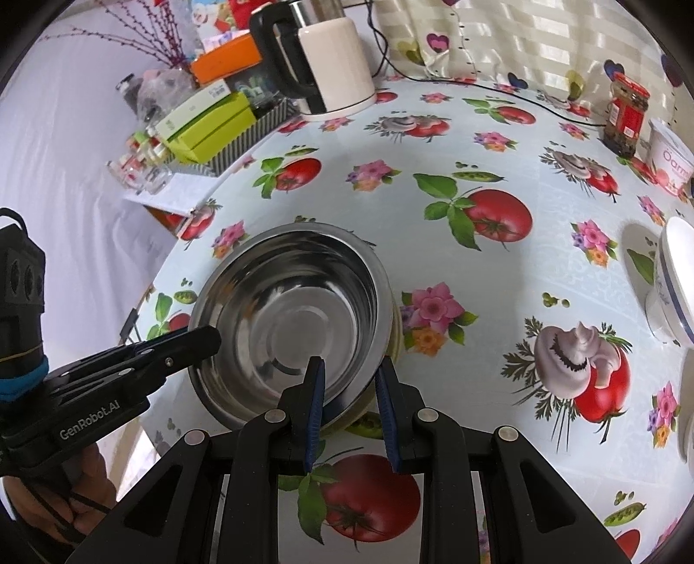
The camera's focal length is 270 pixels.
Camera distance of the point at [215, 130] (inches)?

15.0 inches

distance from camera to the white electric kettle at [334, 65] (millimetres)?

299 millimetres

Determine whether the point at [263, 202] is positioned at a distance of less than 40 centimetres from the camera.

yes

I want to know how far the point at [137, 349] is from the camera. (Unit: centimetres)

12.9 centimetres

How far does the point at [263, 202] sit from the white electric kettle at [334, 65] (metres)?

0.254 metres

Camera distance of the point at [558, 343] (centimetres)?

14.5 centimetres

